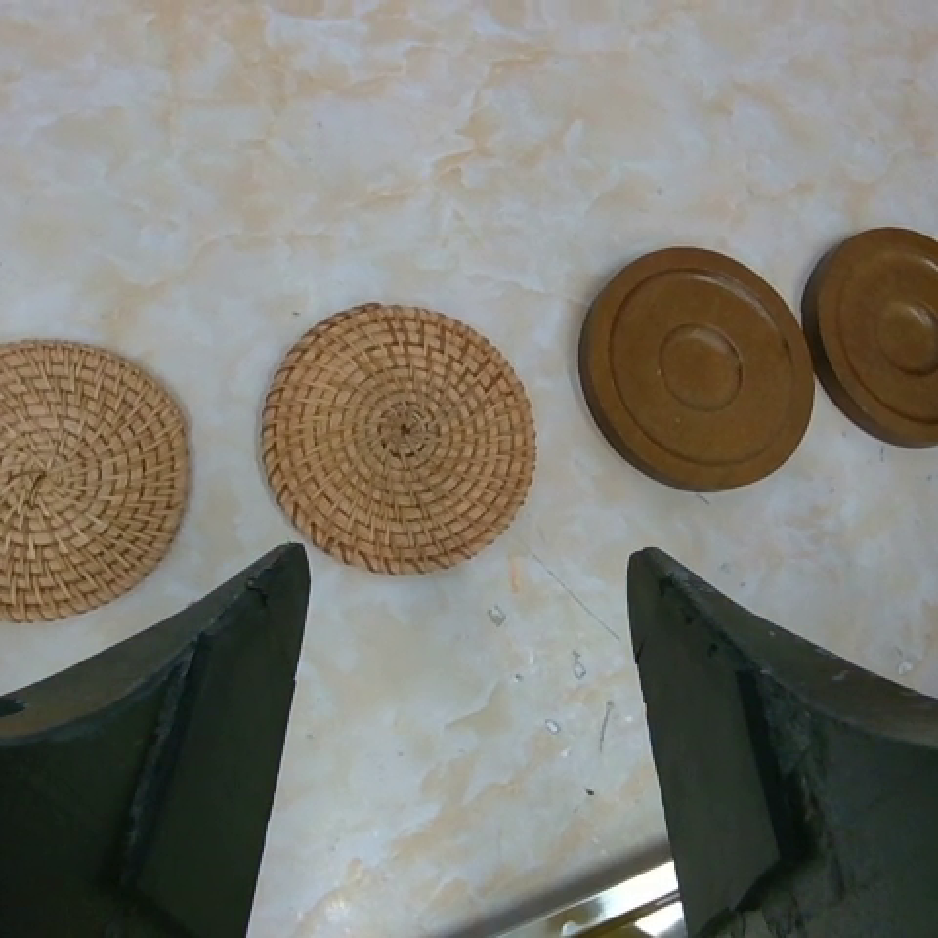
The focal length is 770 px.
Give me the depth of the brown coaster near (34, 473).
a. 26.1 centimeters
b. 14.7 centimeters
a.
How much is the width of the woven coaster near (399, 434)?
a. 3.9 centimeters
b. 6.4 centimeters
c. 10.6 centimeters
c.
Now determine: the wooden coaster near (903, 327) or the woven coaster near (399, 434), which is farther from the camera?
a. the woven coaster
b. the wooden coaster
b.
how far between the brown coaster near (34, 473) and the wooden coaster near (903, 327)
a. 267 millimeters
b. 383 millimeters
b.
